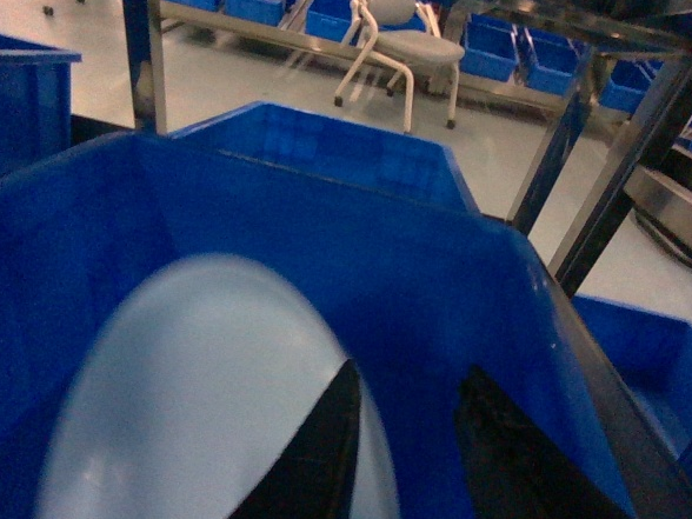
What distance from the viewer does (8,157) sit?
72.0 centimetres

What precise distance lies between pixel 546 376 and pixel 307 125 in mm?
657

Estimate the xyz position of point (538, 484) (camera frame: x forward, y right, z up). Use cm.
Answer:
(6.6, 2.8, -3.2)

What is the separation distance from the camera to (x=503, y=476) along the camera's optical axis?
0.073 meters

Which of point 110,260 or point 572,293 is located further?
point 572,293

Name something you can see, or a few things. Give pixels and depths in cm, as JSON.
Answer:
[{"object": "tray", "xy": [206, 401], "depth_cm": 19.6}]

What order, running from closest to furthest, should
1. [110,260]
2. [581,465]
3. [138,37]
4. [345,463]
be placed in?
1. [345,463]
2. [581,465]
3. [110,260]
4. [138,37]

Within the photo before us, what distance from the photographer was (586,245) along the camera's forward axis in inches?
29.92

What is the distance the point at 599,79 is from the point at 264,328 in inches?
28.03

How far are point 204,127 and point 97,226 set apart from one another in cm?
24.7

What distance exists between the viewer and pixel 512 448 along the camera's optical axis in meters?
0.072

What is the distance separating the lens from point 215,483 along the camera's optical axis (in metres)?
0.189

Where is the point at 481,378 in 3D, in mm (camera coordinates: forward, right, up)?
(90, 26, -23)

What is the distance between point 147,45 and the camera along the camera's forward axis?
722 mm

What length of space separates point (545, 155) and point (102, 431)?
2.401ft

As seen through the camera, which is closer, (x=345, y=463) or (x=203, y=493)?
(x=345, y=463)

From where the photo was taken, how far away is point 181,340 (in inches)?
8.08

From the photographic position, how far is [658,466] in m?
0.352
